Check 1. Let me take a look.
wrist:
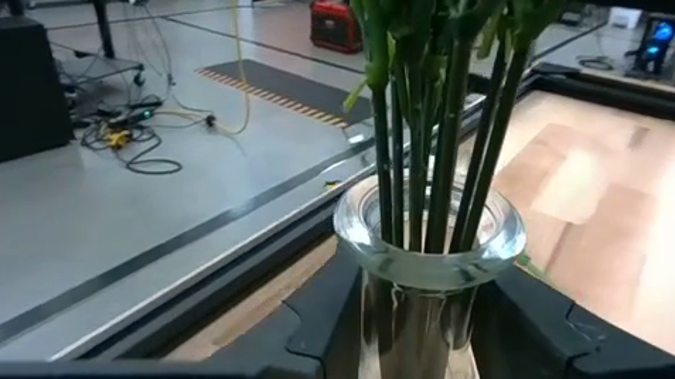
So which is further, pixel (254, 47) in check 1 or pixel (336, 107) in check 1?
pixel (254, 47) in check 1
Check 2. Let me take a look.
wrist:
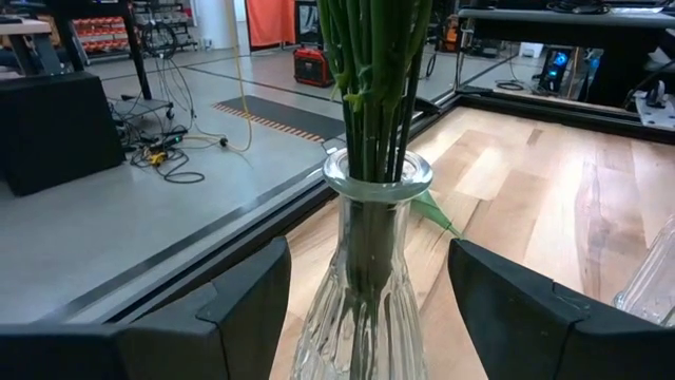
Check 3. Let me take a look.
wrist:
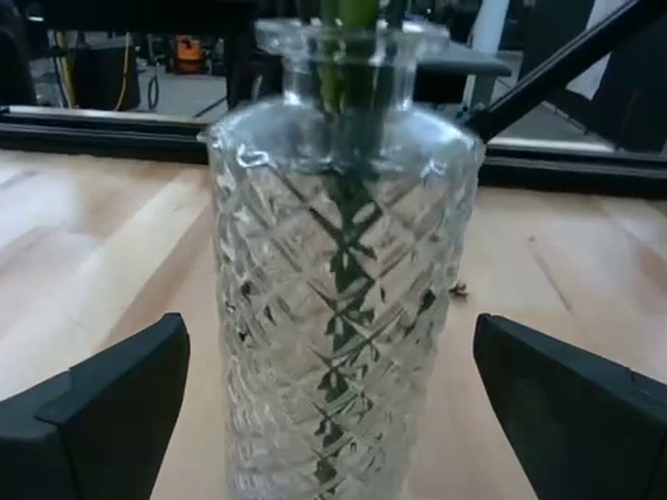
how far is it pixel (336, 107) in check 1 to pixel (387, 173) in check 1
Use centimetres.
244
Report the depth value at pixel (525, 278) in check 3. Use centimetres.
28
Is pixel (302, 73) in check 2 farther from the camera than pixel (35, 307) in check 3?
Yes
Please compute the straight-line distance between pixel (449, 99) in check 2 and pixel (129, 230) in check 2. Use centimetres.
165
